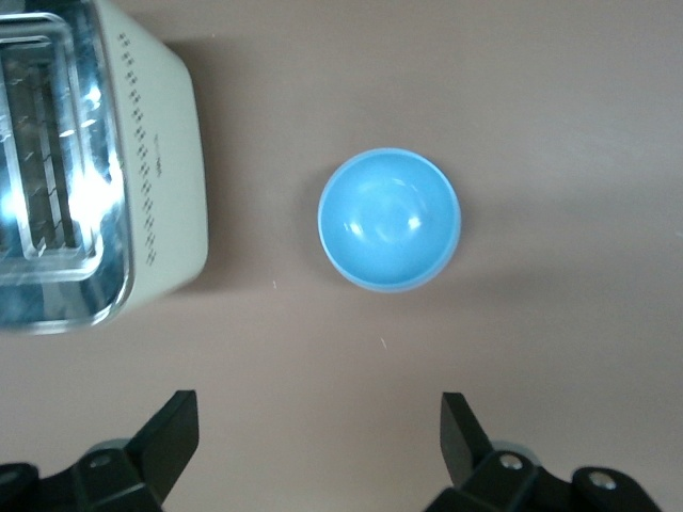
In the photo, the blue bowl located at (x=390, y=208) is found to the right of the gripper.
To aim directly at the blue bowl located at (x=390, y=208), the end effector must shift, in its own camera frame, up.
The gripper's remaining advance to be level with the blue bowl located at (x=390, y=208) is 27.2 centimetres.
